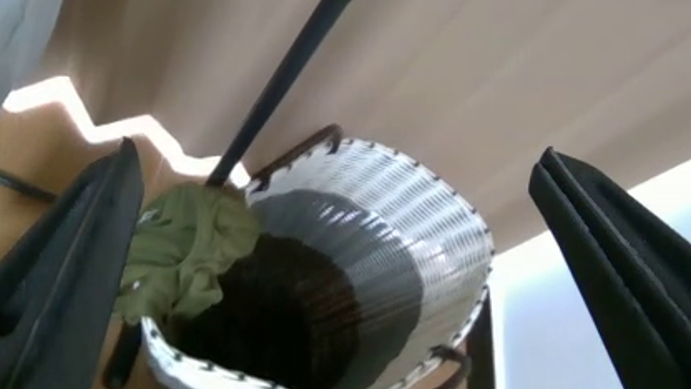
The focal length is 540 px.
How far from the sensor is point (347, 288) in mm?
1022

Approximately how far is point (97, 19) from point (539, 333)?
1040 mm

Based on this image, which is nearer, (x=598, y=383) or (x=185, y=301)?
(x=185, y=301)

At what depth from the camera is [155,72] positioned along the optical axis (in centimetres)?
98.5

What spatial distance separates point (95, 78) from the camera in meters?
1.012

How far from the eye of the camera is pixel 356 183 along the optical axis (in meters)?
0.855

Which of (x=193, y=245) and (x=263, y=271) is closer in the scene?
(x=193, y=245)

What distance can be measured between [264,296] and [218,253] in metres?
0.497

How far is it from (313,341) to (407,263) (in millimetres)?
264

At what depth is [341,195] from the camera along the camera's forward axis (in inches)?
34.80

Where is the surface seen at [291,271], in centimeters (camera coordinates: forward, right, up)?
(102.9, -10.4, -14.7)

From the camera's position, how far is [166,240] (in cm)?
51.5

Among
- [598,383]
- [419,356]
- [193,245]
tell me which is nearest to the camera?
[193,245]

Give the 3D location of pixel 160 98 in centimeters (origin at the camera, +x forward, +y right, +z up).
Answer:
(103.8, -36.5, 18.8)

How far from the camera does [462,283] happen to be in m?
0.840

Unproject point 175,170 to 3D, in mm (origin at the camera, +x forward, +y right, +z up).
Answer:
(1072, -345, 48)

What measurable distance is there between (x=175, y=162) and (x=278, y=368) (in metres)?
0.457

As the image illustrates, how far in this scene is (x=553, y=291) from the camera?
1.154 m

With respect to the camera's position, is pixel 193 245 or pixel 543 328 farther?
pixel 543 328

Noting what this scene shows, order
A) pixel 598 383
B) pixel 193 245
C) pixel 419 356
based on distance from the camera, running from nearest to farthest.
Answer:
pixel 193 245
pixel 419 356
pixel 598 383

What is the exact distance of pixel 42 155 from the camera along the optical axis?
2.948ft

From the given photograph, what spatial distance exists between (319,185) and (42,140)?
1.646 ft

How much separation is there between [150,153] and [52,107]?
0.657ft
